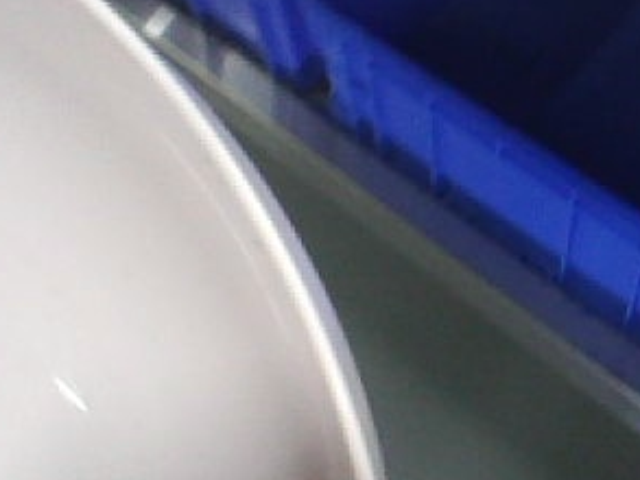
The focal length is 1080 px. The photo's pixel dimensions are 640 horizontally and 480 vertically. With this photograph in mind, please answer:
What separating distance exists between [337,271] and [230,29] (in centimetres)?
40.0

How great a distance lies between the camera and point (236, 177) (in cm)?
12.2

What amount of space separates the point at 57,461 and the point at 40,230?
0.120 ft

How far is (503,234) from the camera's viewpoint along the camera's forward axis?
867 mm

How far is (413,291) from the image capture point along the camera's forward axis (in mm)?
1281

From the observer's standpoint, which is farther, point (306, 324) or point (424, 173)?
point (424, 173)

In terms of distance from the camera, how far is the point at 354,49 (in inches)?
33.54

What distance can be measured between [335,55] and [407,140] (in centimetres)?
9.0

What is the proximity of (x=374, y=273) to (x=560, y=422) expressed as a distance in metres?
0.288

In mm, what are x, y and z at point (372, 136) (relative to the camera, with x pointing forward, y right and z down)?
(938, 45, -89)

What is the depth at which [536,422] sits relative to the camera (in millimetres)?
1168

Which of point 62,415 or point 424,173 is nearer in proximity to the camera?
point 62,415

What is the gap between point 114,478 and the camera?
16.6cm

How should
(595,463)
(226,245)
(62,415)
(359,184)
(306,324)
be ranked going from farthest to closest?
(595,463) > (359,184) > (62,415) > (226,245) > (306,324)

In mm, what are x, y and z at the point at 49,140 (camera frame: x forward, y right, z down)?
(159, -39, -14)

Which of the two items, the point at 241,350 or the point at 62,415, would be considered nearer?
the point at 241,350

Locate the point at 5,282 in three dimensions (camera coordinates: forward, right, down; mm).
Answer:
(172, -49, 7)

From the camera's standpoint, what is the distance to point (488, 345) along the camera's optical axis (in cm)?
122.8

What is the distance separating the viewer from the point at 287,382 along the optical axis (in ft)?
0.449

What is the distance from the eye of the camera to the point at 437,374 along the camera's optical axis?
1217 millimetres

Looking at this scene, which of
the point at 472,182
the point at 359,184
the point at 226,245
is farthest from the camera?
the point at 359,184

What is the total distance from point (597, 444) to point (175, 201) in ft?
3.513

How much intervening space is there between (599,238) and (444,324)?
510 mm
